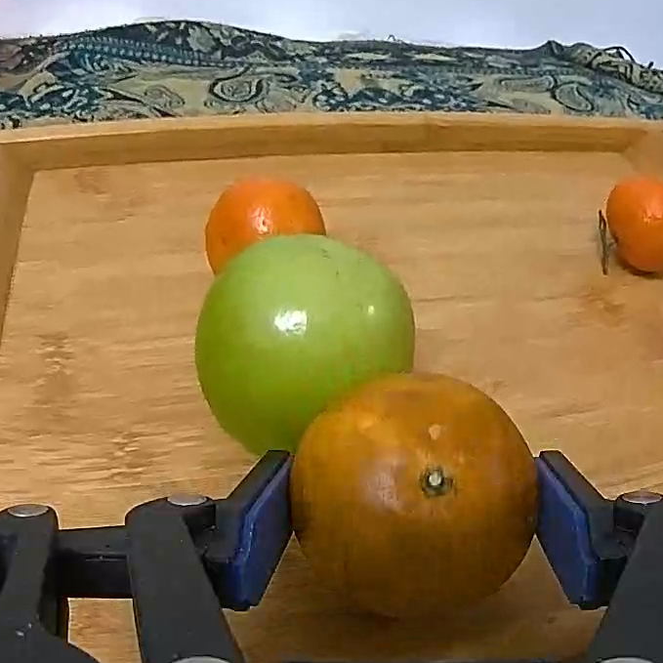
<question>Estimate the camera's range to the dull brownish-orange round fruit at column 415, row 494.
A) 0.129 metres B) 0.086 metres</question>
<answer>A</answer>
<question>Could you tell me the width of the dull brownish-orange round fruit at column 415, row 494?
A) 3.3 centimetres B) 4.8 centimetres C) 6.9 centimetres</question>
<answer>B</answer>
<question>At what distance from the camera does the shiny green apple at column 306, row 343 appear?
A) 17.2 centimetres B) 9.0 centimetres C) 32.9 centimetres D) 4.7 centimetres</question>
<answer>A</answer>
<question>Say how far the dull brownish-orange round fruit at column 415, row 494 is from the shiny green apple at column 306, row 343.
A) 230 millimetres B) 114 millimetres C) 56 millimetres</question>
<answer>C</answer>
